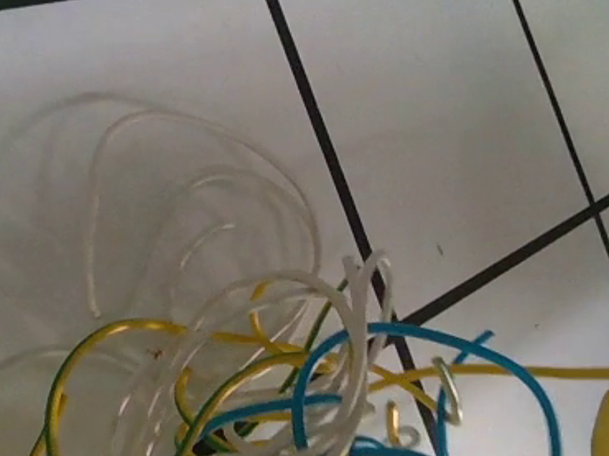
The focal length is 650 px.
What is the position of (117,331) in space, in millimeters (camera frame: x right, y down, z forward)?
(-37, 20, 128)

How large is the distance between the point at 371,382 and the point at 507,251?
0.213ft

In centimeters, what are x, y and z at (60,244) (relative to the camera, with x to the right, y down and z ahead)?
(-4.8, 0.3, 12.5)

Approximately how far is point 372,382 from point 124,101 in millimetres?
89

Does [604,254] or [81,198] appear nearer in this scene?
[81,198]

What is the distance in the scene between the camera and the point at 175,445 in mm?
130

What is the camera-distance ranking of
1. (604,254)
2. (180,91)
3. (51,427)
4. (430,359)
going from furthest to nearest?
(604,254), (430,359), (180,91), (51,427)

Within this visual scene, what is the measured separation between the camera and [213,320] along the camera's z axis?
14.1cm

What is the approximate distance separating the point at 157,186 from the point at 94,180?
0.54 inches

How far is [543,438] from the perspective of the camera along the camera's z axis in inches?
7.69

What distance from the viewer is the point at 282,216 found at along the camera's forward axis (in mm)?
155

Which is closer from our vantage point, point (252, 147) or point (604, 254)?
point (252, 147)

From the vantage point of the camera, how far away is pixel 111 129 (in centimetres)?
13.3

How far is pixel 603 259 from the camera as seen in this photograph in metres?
0.23

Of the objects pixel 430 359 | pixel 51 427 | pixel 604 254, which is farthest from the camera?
pixel 604 254

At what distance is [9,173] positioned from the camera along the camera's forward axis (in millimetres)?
121

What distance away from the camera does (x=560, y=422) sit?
20.1 cm

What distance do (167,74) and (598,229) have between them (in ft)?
0.52

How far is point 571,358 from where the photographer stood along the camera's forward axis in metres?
0.21

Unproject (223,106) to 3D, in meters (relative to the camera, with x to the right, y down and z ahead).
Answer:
(-0.019, -0.029, 0.150)

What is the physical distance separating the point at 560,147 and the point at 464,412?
0.10 m

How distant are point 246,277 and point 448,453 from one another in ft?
0.24

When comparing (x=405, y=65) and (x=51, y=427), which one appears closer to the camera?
(x=51, y=427)
